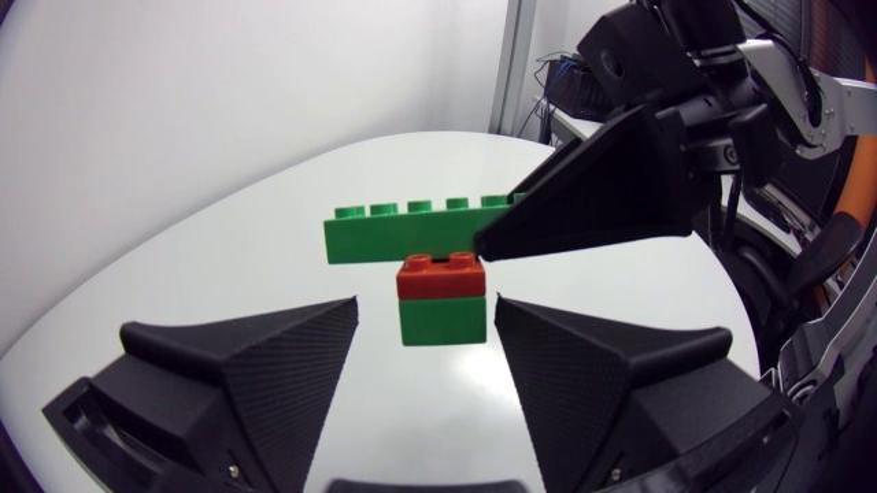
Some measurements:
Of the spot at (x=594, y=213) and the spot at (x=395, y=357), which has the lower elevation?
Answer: It's the spot at (x=395, y=357).
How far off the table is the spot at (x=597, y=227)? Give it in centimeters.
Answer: It's 23.9 centimetres up.
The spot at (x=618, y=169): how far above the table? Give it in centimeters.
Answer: It's 26.0 centimetres up.
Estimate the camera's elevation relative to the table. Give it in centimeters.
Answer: The camera is at 29.7 centimetres.
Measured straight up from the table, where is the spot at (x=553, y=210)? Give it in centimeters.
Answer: It's 24.1 centimetres up.
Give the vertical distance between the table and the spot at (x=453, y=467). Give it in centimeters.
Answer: Its height is 0.0 centimetres.
